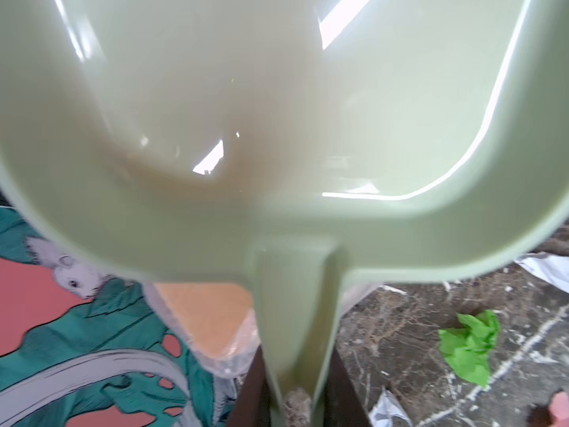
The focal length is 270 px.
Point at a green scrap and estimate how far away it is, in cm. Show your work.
Pixel: (467, 345)
Endpoints: (459, 376), (472, 316)
Span in pixels = √((472 − 459)² + (376 − 316)²) = 61 px
True span ≈ 7.3 cm
Depth = focal length × true span ÷ span in pixels = 270 × 7.3 ÷ 61 = 32.3 cm
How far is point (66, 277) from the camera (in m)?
0.454
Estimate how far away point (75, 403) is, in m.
0.380
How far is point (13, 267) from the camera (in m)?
0.407
